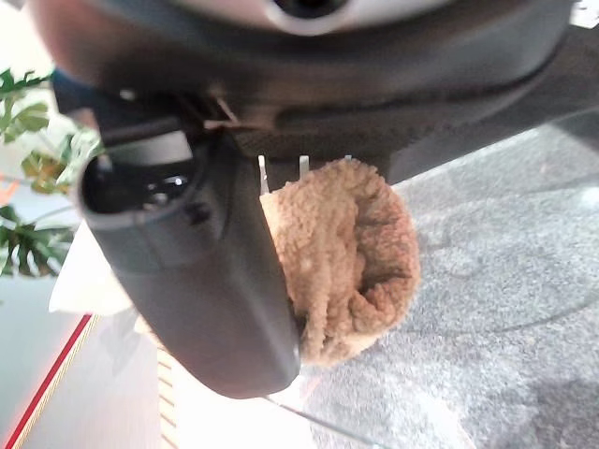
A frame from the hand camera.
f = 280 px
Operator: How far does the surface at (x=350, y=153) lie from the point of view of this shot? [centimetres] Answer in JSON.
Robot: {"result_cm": 8.0}
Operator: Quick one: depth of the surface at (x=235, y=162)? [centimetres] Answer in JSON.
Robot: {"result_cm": 6.4}
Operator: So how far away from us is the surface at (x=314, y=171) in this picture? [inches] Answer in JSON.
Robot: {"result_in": 3.4}
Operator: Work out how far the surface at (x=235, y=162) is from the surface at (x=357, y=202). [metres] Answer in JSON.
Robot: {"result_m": 0.040}
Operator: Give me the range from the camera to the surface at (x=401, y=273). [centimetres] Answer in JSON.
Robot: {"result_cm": 9.0}
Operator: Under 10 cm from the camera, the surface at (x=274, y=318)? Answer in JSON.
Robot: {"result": true}
